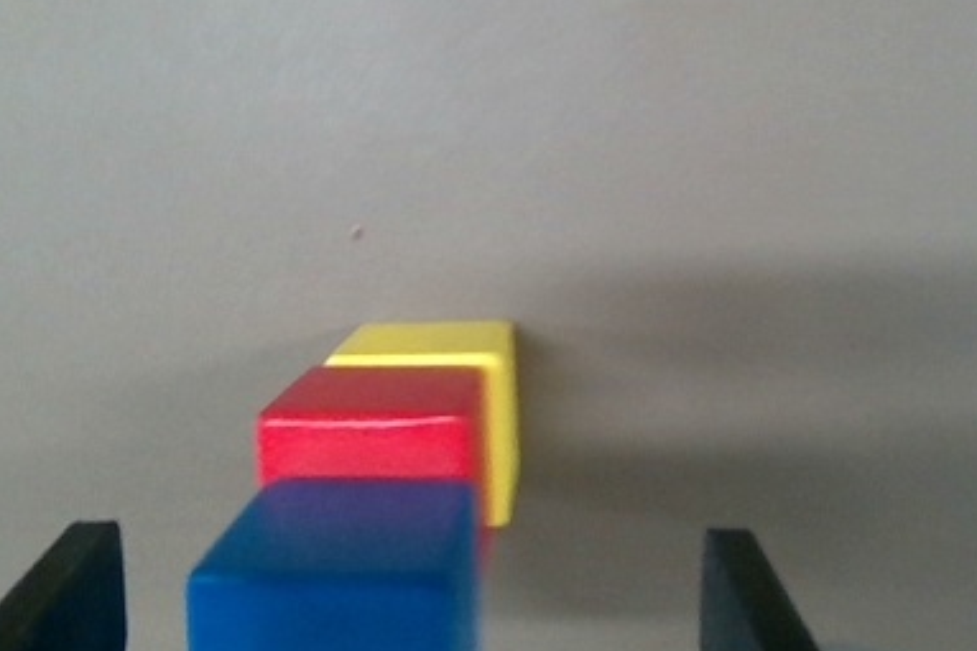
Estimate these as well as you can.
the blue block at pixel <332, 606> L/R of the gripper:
Left
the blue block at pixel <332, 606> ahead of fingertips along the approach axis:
0.7 cm
